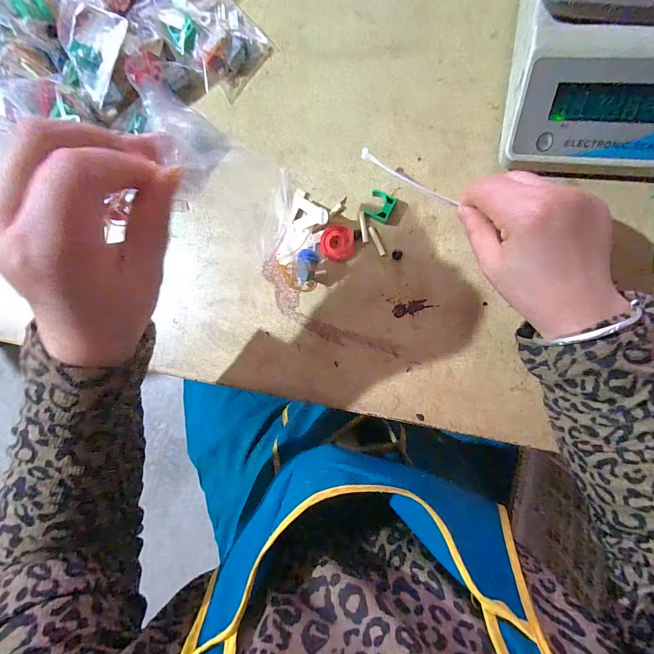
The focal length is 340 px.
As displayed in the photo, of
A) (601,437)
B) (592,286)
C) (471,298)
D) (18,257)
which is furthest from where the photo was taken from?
(471,298)

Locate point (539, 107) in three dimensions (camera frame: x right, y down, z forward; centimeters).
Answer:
(16.8, -17.2, 26.4)

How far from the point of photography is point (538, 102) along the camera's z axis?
10.31 inches

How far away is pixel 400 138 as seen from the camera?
1.064ft

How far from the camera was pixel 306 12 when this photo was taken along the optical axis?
33.4cm

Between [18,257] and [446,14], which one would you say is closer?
[18,257]

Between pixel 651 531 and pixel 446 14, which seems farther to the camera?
pixel 446 14

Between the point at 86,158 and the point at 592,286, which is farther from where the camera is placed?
the point at 592,286

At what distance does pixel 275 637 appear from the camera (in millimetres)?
196

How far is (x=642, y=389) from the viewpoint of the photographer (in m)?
0.22

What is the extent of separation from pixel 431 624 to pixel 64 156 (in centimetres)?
31.6

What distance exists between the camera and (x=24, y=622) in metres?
0.21

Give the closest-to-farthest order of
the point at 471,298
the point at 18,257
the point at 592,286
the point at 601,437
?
the point at 18,257 < the point at 592,286 < the point at 601,437 < the point at 471,298

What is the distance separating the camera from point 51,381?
8.20 inches

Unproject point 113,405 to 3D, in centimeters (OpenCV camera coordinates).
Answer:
(-14.3, 5.3, 23.3)

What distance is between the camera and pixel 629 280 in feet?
0.95

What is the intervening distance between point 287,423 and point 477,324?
30.3 centimetres

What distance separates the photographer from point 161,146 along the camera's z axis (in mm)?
194

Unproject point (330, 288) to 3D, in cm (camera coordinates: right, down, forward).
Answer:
(0.4, -3.7, 33.8)

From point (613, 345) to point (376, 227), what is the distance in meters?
0.21

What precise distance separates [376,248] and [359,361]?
0.11 m

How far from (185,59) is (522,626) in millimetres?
534

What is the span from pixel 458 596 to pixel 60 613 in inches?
10.03
